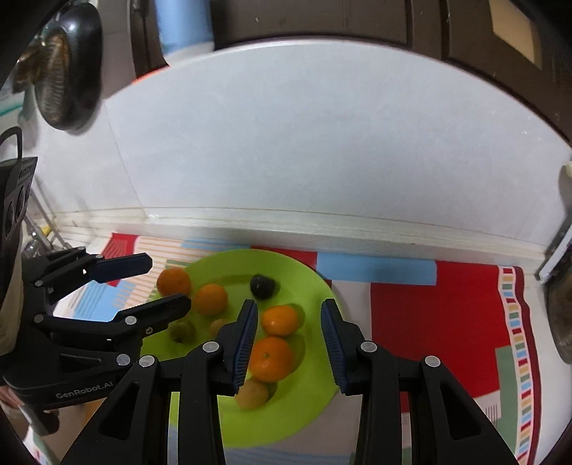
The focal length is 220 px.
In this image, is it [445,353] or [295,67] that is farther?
[445,353]

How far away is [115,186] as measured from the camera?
10.47 inches

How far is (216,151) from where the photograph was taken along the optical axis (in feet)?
0.689

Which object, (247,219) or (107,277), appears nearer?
(107,277)

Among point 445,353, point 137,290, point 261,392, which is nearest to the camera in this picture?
point 261,392

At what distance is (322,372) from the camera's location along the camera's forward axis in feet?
0.549

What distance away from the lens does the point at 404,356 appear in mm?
180

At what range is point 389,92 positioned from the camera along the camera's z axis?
0.140m

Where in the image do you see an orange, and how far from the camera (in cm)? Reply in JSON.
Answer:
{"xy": [270, 358], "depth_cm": 16.0}

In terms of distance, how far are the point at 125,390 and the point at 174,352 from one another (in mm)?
170

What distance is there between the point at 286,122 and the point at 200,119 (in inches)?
3.50

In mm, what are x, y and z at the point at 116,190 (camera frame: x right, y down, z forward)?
(-283, -91, 271)

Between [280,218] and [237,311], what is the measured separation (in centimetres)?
11.8

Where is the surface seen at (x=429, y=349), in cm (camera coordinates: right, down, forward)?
(14.8, 10.9, 17.9)

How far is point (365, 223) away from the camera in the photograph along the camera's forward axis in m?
0.244

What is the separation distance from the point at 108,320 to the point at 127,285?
6.3 cm

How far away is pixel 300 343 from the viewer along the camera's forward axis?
195mm

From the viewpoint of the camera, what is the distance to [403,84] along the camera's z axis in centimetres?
13.0
